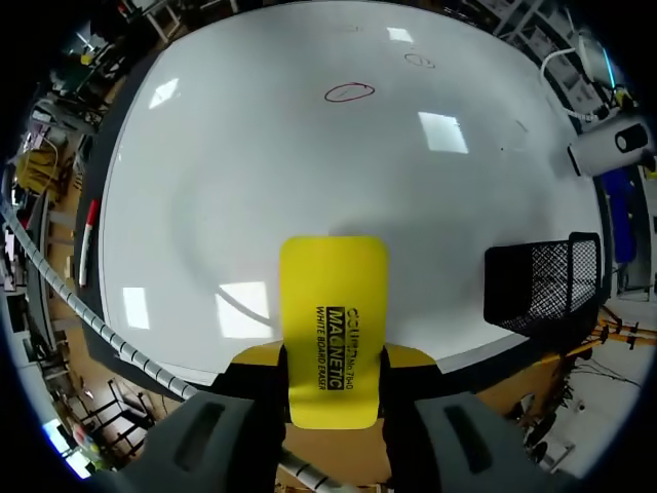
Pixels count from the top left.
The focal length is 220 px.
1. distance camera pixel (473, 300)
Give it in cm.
Estimated at 16.2 centimeters.
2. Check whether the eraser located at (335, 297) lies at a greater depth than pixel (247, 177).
no
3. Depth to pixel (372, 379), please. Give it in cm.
About 9.2 centimeters.
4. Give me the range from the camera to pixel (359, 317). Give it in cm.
It's 9.2 centimeters away.
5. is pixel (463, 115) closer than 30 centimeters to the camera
yes
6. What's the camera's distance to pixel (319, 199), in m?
Its depth is about 0.165 meters.
